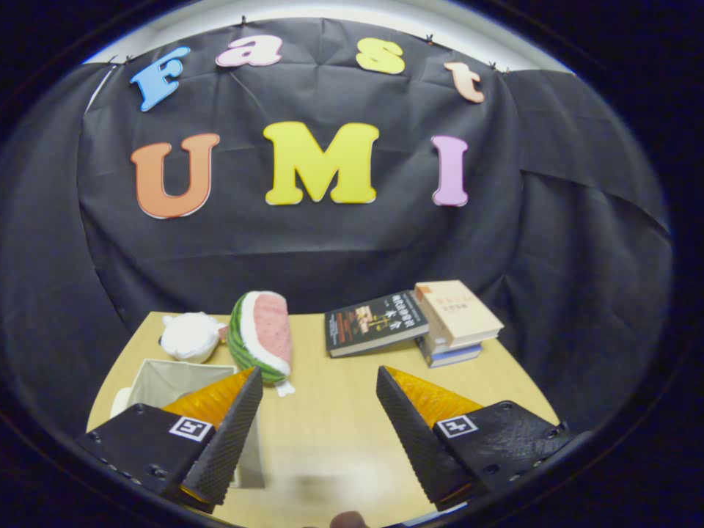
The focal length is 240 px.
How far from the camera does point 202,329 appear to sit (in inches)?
18.69

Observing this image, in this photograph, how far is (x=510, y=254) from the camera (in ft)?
3.214

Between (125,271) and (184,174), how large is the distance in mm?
505

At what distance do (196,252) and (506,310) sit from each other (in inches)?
55.28

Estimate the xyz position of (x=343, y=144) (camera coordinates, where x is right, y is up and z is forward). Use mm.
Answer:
(-16, 428, 653)

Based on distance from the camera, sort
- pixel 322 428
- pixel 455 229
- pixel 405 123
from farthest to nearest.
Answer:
pixel 455 229
pixel 405 123
pixel 322 428

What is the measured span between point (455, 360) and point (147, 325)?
96.6 cm

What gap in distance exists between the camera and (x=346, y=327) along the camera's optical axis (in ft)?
1.945

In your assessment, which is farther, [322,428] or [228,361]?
[228,361]

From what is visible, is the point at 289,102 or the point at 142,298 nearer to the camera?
the point at 289,102

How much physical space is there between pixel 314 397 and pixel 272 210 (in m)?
0.612

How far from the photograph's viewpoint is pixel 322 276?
32.01 inches

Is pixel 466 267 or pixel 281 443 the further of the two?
pixel 466 267

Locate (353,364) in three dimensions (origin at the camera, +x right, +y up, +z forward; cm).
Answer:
(1.0, -28.1, 53.0)

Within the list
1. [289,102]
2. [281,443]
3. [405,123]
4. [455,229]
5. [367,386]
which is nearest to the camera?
[281,443]

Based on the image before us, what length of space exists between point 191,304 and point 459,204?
111.5cm

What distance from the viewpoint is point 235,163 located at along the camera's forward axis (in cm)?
60.4

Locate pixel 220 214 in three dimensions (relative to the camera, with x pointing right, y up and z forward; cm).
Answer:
(-41.2, 18.5, 65.2)

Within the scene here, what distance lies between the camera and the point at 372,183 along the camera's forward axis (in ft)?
2.393

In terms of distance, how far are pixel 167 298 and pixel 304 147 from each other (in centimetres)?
80.2

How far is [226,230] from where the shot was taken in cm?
67.7

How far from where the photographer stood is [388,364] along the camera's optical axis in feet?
1.752

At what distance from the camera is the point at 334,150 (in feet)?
2.151
